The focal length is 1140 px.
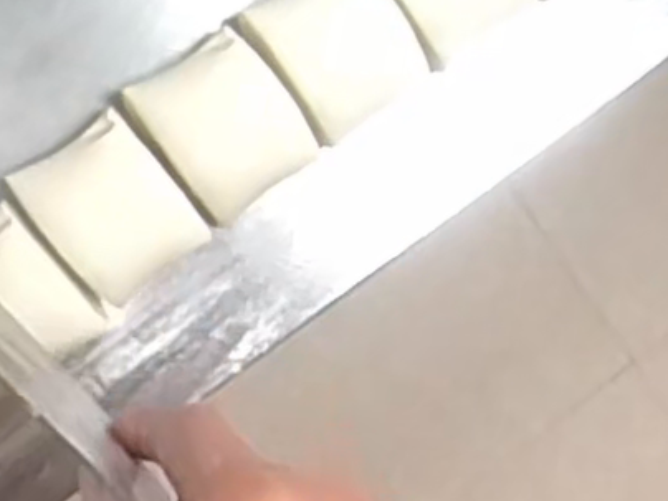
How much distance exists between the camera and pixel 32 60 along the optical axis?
386 millimetres

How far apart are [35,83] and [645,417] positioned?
3.205 feet

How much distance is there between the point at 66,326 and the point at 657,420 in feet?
3.190

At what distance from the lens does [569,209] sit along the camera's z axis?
3.890ft

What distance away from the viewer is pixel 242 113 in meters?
0.375

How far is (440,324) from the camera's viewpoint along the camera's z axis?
118.9 cm

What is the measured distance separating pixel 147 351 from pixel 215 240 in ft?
0.153

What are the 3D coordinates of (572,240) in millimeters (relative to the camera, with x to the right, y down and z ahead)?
(245, -9, 1193)

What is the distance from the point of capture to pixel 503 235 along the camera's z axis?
118.4cm

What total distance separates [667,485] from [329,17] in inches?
38.96

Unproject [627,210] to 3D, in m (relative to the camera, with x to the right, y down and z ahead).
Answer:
(0.302, -0.040, 1.199)

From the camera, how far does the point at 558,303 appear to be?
1205 millimetres

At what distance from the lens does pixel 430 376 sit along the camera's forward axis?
1.195m

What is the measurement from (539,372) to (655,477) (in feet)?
0.573

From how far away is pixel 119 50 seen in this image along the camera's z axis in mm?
391

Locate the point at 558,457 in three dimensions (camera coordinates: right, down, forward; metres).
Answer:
(0.239, 0.222, 1.225)

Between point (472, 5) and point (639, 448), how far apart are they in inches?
36.76

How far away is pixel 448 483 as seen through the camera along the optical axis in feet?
3.971
